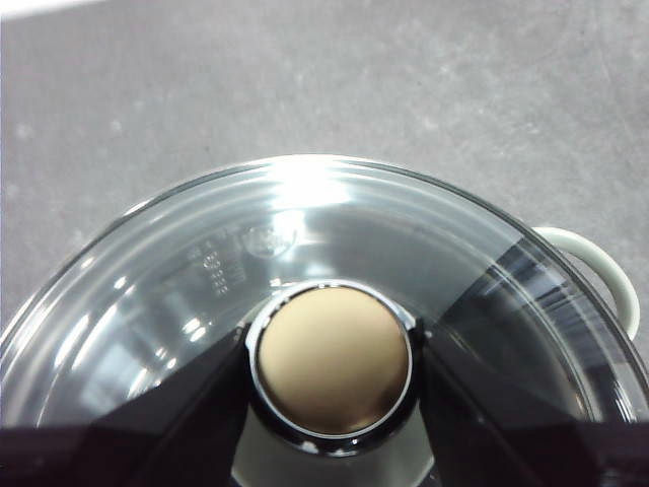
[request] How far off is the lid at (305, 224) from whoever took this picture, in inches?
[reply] about 9.0 inches
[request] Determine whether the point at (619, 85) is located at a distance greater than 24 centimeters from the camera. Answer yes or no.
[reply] yes
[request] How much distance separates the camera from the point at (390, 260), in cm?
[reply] about 23.0 centimeters
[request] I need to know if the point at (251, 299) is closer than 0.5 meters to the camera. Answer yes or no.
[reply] yes
